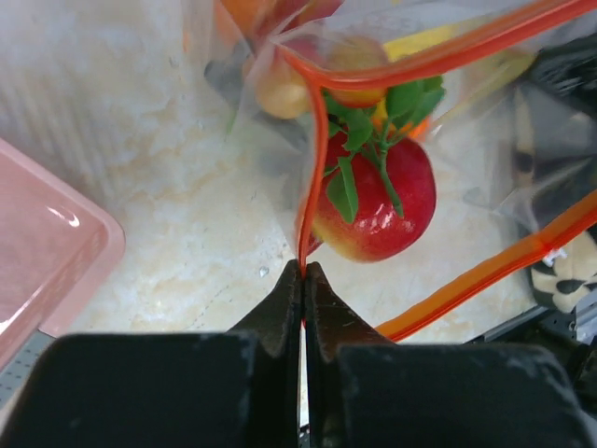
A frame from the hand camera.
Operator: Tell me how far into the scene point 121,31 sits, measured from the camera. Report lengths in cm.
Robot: It's about 24.5 centimetres away.
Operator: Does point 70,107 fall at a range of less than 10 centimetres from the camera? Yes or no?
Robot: No.
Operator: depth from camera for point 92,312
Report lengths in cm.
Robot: Roughly 26.0 centimetres.
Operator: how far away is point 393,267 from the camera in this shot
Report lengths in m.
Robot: Roughly 0.374 metres.
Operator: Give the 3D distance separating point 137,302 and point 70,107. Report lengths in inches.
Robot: Best guess: 5.6 inches.
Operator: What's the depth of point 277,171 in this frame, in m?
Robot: Somewhere near 0.306 metres.
